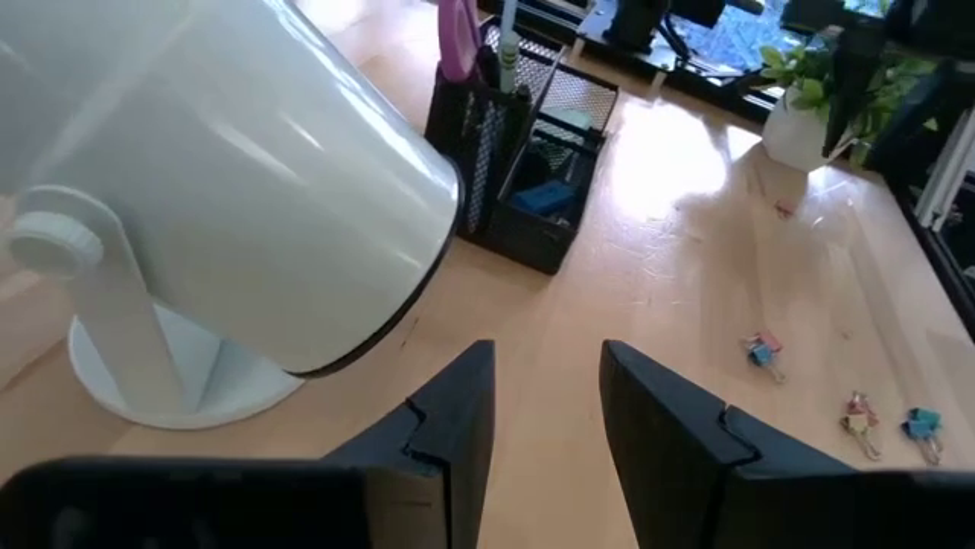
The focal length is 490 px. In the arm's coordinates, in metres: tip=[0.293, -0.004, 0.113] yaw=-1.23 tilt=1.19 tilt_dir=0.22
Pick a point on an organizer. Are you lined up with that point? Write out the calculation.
Organizer: pixel (533, 170)
Spot straight below the gripper: below the picture
Gap right in the picture: about 0.050 m
Gap up in the picture: about 0.260 m
Picture right, in the arm's axes = (cos(yaw), sin(yaw)) = (cos(-1.23), sin(-1.23)) = (0.334, -0.942)
Picture up, in the arm's axes = (-sin(yaw), cos(yaw)) = (0.942, 0.334)
Move = gap right * picture right + gap up * picture up = 0.050 * (0.334, -0.942) + 0.260 * (0.942, 0.334) = (0.262, 0.040) m
Goal = tip + move = (0.293, -0.004) + (0.262, 0.040) = (0.555, 0.036) m
Distance to move = sqrt(0.262^2 + 0.040^2) = 0.265 m
Lined up (within 0.02 m)? 0.265 >= 0.02, so no
